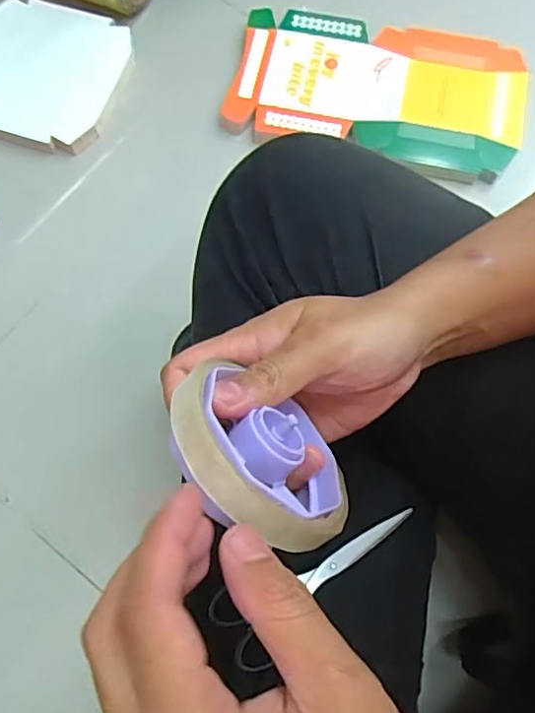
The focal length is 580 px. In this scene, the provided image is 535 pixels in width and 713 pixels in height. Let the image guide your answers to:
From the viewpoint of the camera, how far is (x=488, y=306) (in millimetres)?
304

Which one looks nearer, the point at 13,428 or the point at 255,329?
the point at 255,329

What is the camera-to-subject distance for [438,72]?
2.234 feet

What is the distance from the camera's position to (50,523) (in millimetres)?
533

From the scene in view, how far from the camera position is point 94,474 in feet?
1.863

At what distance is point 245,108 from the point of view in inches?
25.73

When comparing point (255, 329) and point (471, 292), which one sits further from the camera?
point (471, 292)

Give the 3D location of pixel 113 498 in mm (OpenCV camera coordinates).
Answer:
(-149, 140, 559)

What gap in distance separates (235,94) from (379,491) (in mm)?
473

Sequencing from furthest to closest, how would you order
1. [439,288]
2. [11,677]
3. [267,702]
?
1. [11,677]
2. [439,288]
3. [267,702]

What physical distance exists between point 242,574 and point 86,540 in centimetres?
39.9

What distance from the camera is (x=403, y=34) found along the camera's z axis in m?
0.678

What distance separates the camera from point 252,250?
1.185 feet

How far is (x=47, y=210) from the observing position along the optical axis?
669 millimetres

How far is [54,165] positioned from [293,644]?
623mm

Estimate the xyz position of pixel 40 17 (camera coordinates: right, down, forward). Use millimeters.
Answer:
(-260, -388, 699)

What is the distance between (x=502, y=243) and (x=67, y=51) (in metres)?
0.604

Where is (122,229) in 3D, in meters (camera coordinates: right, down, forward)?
(-0.170, -0.147, 0.699)

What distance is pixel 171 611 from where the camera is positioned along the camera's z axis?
0.531ft

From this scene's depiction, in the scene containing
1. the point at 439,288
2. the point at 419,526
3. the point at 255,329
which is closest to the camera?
the point at 255,329

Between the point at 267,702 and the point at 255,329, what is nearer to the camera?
the point at 267,702

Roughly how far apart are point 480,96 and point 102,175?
439 millimetres

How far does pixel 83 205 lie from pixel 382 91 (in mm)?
365
